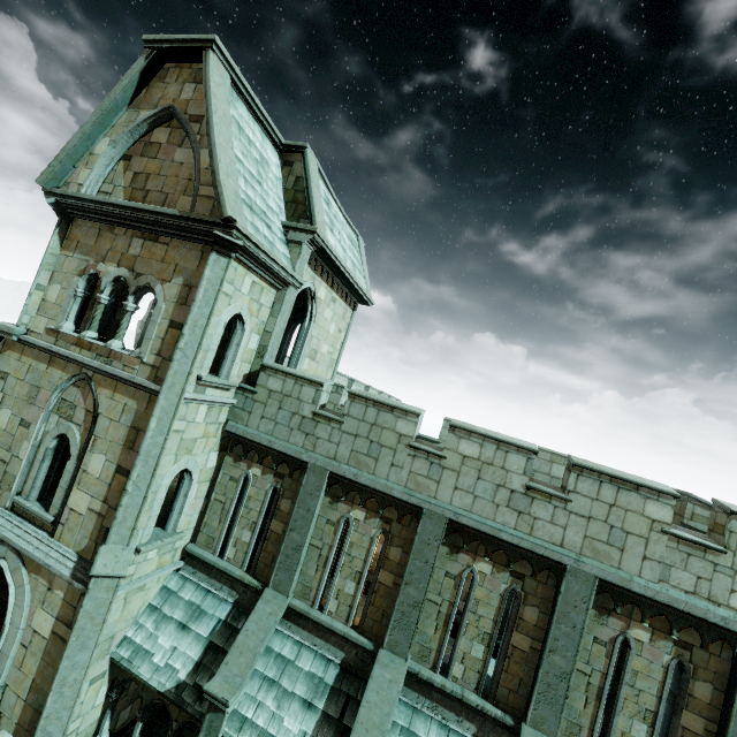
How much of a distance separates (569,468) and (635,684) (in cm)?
433

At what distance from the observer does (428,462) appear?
29.8 ft

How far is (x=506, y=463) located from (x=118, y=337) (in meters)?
10.1

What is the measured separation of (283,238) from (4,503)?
33.9ft

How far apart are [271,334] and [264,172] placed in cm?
498

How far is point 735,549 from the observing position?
23.8ft

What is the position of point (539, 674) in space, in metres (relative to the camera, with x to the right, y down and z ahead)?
(3.59, 6.41, 7.73)

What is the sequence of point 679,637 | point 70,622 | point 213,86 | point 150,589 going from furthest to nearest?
1. point 150,589
2. point 213,86
3. point 70,622
4. point 679,637

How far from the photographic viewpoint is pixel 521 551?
833 cm

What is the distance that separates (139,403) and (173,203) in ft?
17.1

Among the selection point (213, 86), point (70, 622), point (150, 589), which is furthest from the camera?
point (150, 589)

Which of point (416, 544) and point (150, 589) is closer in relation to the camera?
point (416, 544)

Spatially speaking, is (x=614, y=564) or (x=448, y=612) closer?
(x=614, y=564)

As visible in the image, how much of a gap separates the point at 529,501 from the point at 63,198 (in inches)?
570

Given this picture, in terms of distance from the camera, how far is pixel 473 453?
882cm

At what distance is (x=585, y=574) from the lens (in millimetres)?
7805

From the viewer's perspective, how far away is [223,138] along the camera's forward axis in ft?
29.4

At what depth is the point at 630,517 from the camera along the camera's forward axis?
25.6ft

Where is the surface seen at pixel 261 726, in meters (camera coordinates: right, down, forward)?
(-2.34, 7.87, 8.11)

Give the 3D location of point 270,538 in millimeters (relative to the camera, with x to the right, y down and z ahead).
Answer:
(-2689, 4638, 10062)

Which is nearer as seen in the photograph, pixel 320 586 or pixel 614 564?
pixel 614 564

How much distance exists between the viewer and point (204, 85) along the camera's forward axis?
9102mm

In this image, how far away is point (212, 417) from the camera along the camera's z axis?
10.2m
